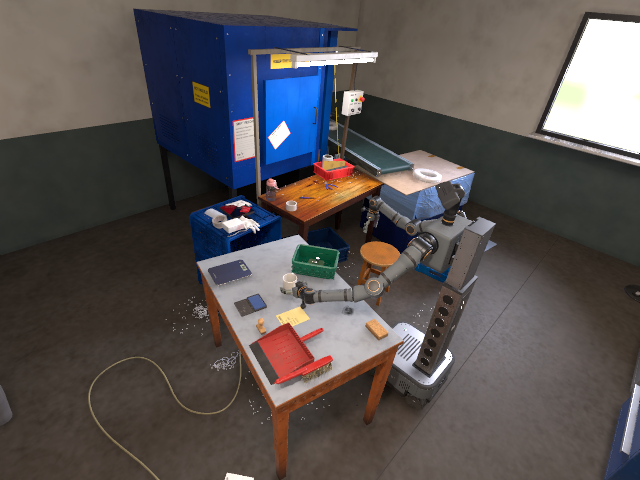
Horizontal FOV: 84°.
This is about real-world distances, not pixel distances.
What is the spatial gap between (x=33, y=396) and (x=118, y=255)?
1437 mm

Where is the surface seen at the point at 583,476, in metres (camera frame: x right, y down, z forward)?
(1.507, 1.353, 2.039)

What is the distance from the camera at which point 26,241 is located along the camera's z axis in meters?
3.316

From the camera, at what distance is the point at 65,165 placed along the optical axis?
10.754 ft

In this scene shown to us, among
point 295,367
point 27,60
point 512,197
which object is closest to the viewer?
point 295,367

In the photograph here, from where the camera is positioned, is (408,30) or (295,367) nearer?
(295,367)

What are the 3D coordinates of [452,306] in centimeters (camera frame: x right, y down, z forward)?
(71.0, 35.6, 190.9)

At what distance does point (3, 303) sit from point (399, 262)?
303.5 centimetres

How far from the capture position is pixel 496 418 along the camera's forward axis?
2291 millimetres

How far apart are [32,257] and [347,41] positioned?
15.421 ft

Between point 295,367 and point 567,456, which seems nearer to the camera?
point 295,367

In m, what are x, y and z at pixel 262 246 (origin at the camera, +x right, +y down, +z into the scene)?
(-0.382, 0.043, 2.368)

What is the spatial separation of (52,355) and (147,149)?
219.7 centimetres

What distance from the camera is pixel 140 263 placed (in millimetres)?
3278

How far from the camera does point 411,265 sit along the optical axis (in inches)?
67.73

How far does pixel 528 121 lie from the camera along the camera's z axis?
4136mm

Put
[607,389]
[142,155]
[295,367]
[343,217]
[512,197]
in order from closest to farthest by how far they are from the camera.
[295,367] → [607,389] → [142,155] → [343,217] → [512,197]

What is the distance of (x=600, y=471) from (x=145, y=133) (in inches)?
177.25

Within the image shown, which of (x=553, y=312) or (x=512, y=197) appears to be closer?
(x=553, y=312)

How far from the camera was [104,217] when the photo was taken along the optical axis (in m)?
3.741

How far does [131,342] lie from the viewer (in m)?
2.551

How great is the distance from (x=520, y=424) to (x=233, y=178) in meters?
2.683

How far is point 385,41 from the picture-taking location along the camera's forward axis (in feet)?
16.344
